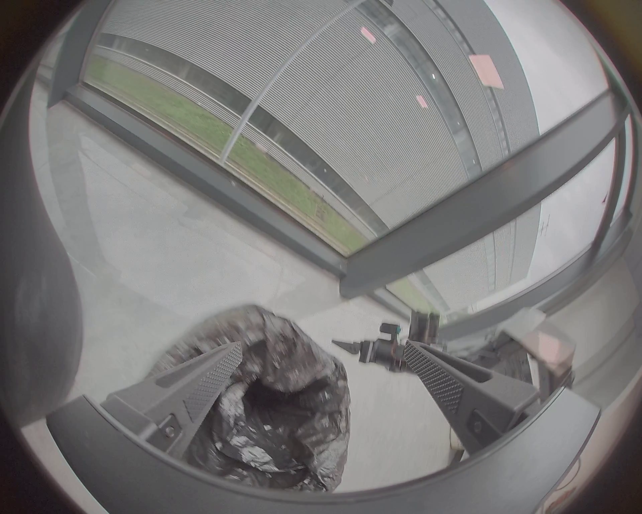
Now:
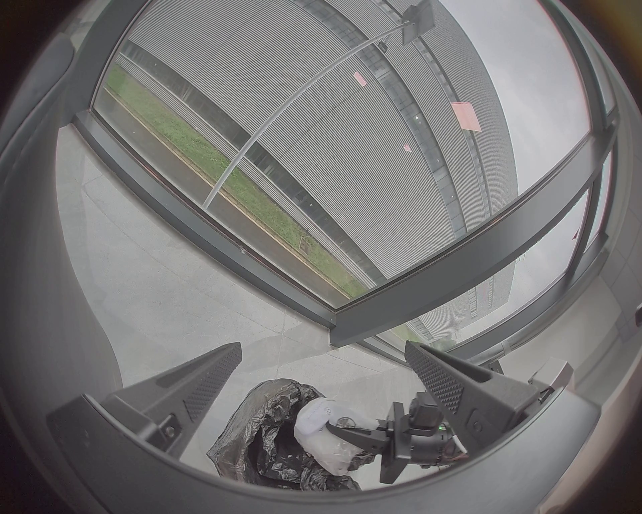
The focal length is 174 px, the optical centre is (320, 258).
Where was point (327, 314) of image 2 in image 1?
[338, 261]
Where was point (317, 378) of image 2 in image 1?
[323, 332]
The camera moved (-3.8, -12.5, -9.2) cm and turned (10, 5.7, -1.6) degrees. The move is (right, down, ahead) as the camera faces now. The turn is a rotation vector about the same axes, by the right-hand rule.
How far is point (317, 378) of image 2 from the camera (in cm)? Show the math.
Same point in image 1: (323, 332)
Lens distortion: too large to triangulate
Depth by eye ≈ 57.0 cm
